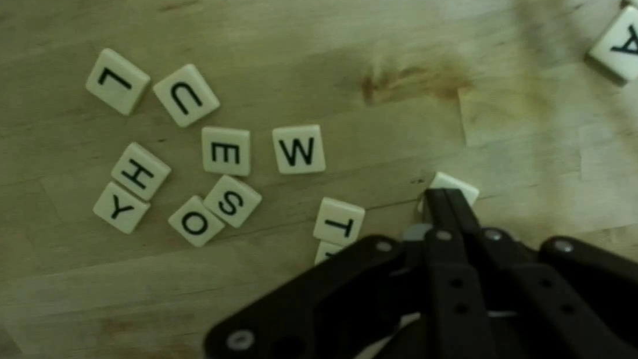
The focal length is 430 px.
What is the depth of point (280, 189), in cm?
17.9
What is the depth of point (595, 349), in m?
0.074
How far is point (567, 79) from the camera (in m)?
0.153
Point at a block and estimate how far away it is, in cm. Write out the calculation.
Location: (458, 183)
Edge pixels: (433, 177), (476, 198)
Size in the image = √((476 - 433)² + (198 - 177)²) = 48 px
True size ≈ 2.0 cm
Depth = focal length × true size / size in the image = 430 × 2.0 / 48 = 17.9 cm
